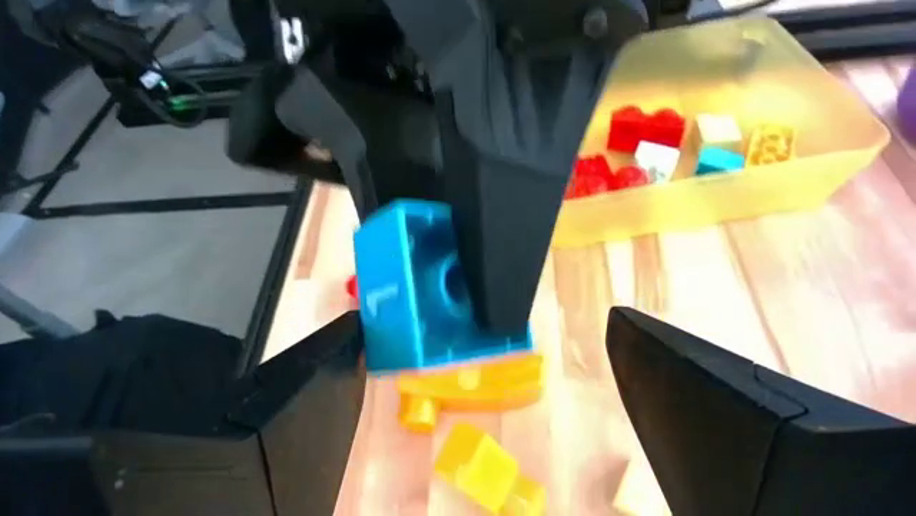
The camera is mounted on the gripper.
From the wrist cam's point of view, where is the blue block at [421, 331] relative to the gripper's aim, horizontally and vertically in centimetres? 1.7 centimetres left, 1.2 centimetres up
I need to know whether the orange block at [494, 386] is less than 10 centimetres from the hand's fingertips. no
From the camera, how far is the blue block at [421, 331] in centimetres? 8.7 centimetres
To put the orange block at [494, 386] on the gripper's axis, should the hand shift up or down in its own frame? down
